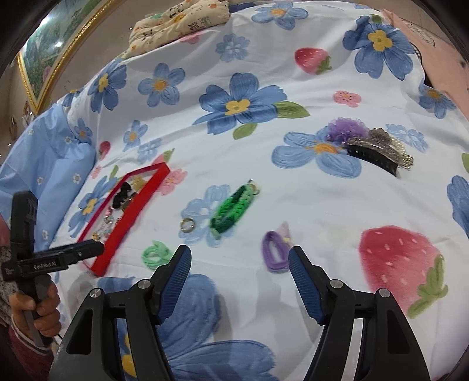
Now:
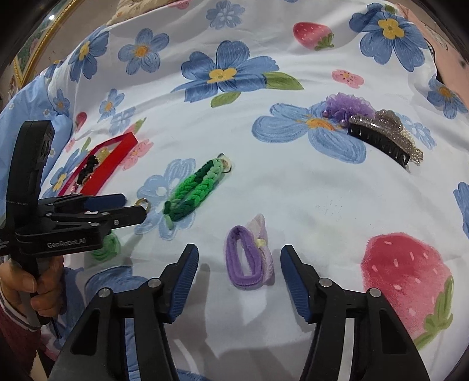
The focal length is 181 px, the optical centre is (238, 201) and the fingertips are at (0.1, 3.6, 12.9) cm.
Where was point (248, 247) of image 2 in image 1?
[279, 243]
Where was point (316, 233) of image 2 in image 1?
[326, 231]
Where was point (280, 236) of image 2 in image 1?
[300, 235]
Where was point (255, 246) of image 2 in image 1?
[283, 242]
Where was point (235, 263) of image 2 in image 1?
[270, 257]
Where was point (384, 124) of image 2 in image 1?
[376, 141]
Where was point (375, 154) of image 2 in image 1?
[369, 167]
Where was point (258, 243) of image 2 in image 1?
[285, 240]
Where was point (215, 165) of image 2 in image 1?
[247, 189]
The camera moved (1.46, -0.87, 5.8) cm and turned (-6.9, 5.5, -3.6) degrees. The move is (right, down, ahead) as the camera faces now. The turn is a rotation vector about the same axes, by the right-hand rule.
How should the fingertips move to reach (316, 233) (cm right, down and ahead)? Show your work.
Same point in image 1: (326, 231)
Lens distortion: too large to triangulate
Depth: about 12.3 cm
Right of the camera: about 5.8 cm
Down from the camera: about 2.4 cm
From the fingertips = (right, down, depth) - fingertips = (5.8, 2.4, 12.3) - (0.1, 3.6, 12.9) = (5.7, -1.2, -0.6) cm
Between the fingers? no
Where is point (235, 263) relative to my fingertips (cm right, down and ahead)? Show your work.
Same point in image 1: (270, 257)
Lens distortion: small
Corrected for the turn = (270, 257) rotated by (6.9, -5.5, 3.6) degrees = (249, 235)
Disparity in y = 235 - 263 = -28 px
Pixels from centre = 235 - 201 = 34 px
Depth = (focal length * move down - pixels from centre * move ahead) / disparity = (181 * (-0.87) - 34 * 5.8) / (-28) = (-157.47 - 197.2) / (-28) = -354.67 / (-28) = 12.7 cm
Right of the camera: about -0.2 cm
Down from the camera: about 4.6 cm
From the fingertips = (right, down, depth) - fingertips = (-0.2, 4.6, 12.7) - (0.1, 3.6, 12.9) = (-0.3, 1.0, -0.2) cm
Between the fingers? yes
